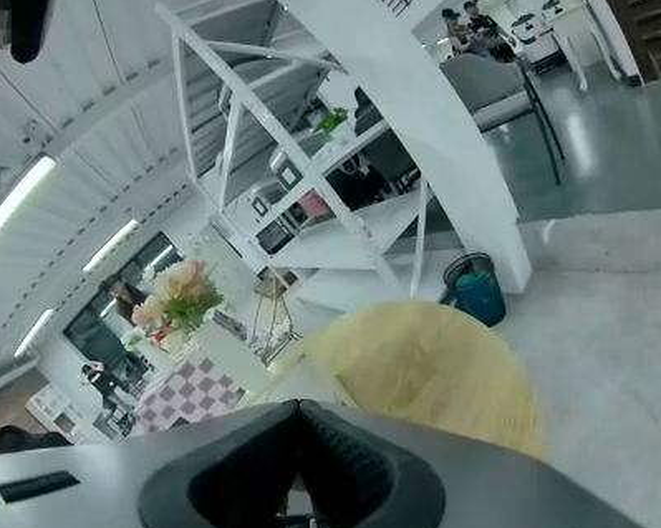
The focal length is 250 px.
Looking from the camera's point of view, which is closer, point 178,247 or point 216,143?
point 216,143

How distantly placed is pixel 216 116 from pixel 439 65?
148.9cm

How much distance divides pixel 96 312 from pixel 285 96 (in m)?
5.771

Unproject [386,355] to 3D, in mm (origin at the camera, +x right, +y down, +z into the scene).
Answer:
(94, 147, 390)

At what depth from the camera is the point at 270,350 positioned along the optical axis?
1.273 metres

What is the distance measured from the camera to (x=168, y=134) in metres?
2.900

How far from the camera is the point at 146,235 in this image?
4.257 meters

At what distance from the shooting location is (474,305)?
1.085 metres

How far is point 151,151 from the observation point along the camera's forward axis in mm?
2907

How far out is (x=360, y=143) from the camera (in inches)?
39.29

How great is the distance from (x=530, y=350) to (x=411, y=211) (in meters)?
0.815

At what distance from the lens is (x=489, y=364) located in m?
0.265

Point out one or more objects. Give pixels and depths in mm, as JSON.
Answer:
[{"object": "table", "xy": [436, 358], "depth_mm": 326}]

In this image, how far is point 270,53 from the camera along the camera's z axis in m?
0.836

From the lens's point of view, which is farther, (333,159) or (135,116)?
(135,116)

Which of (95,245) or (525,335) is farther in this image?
(95,245)

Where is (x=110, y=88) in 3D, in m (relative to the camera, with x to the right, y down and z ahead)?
(-1.883, -1.616, 1.492)

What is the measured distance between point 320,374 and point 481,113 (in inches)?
56.71
